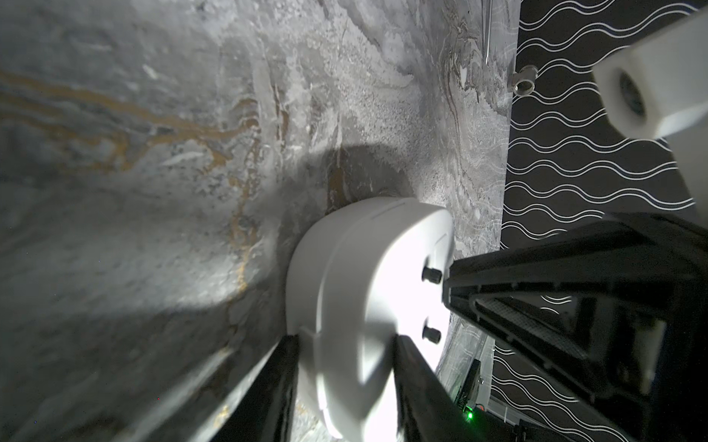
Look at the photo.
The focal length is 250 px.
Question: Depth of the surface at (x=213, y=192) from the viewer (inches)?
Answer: 3 in

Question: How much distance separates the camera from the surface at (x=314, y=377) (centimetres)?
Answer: 9 cm

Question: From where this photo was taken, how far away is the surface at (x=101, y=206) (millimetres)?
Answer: 53 mm

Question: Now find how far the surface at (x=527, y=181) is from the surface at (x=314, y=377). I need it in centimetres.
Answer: 59 cm

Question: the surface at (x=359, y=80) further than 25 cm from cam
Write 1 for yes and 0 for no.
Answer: 0

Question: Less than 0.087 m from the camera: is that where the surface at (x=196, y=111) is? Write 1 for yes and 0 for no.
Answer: 1

